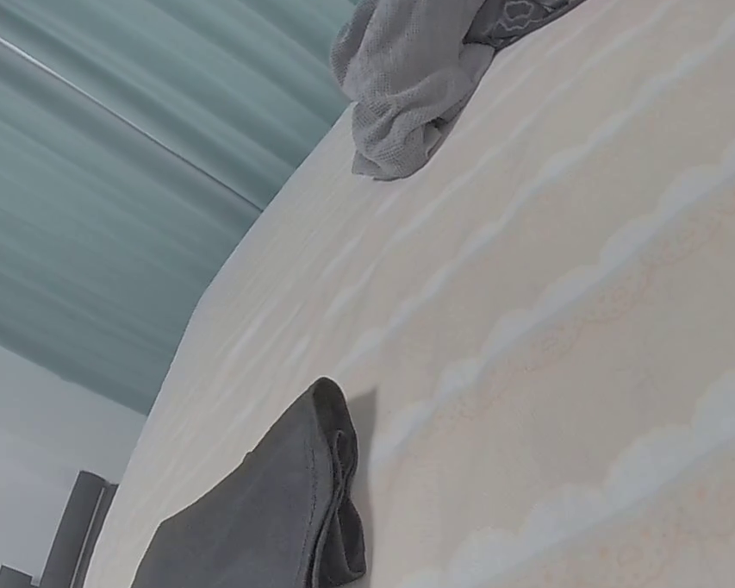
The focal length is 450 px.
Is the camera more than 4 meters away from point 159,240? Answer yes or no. No.
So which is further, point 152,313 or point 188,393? Point 152,313.
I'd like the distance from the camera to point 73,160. Approx. 1.7 meters.
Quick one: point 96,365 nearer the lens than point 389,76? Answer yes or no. No.
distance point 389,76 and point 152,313 Approx. 2.1 meters.
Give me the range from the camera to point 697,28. Approx. 0.2 meters.
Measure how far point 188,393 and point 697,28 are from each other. Approx. 0.8 meters.
